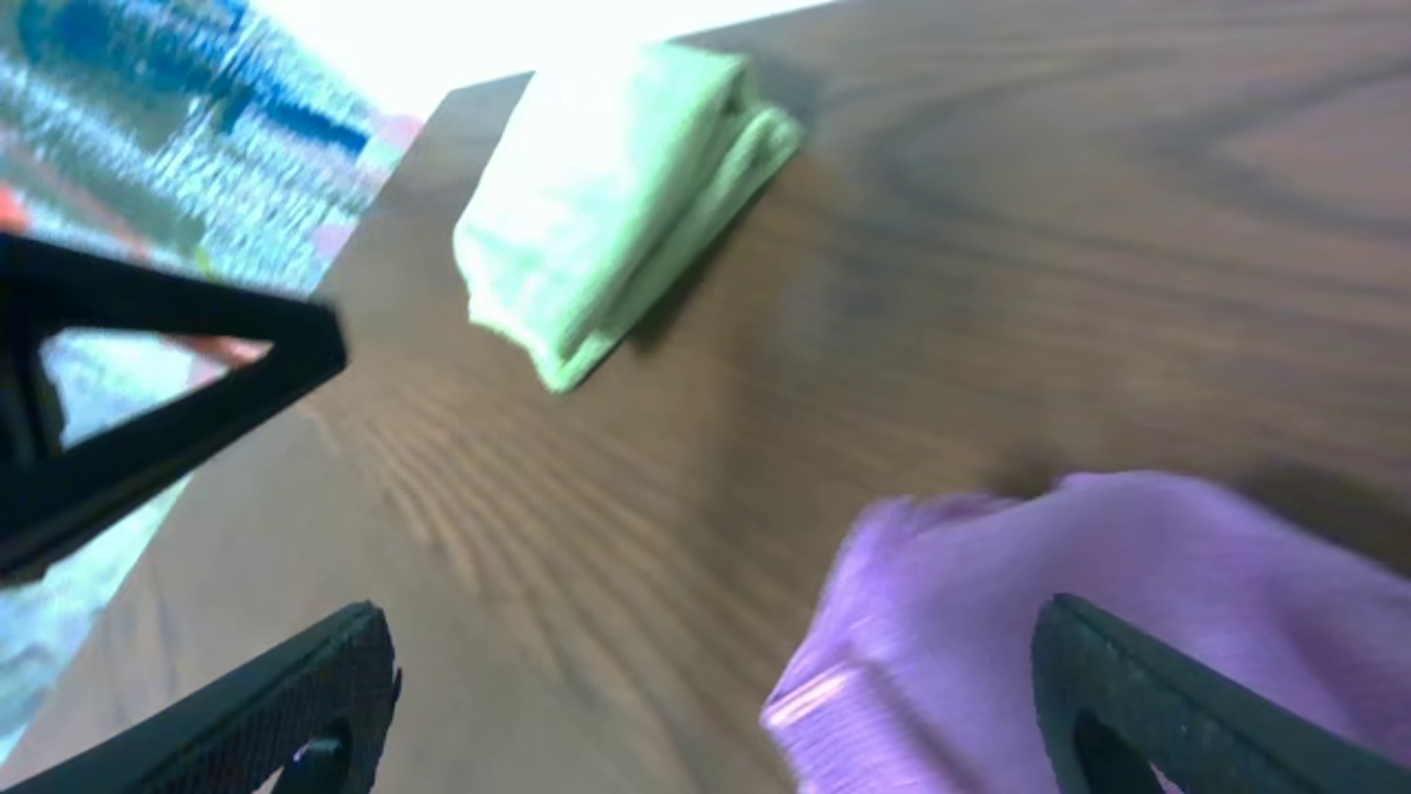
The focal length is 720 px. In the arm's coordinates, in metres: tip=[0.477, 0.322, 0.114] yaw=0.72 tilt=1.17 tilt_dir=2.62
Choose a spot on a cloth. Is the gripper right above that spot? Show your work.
Cloth: pixel (644, 142)
Going straight down, the gripper lands at: (998, 770)
Gap right in the image ≈ -0.076 m
Gap up in the image ≈ 0.247 m
Image right, in the arm's axes = (cos(yaw), sin(yaw)) = (cos(0.72), sin(0.72)) = (0.752, 0.659)
Image up, in the arm's axes = (-sin(yaw), cos(yaw)) = (-0.659, 0.752)
Move = gap right * image right + gap up * image up = -0.076 * (0.752, 0.659) + 0.247 * (-0.659, 0.752) = (-0.220, 0.136) m
Goal = tip + move = (0.477, 0.322) + (-0.220, 0.136) = (0.257, 0.458) m
Length of the move = sqrt((-0.220)^2 + 0.136^2) = 0.259 m
Lined up (within 0.02 m)? 0.259 >= 0.02, so no
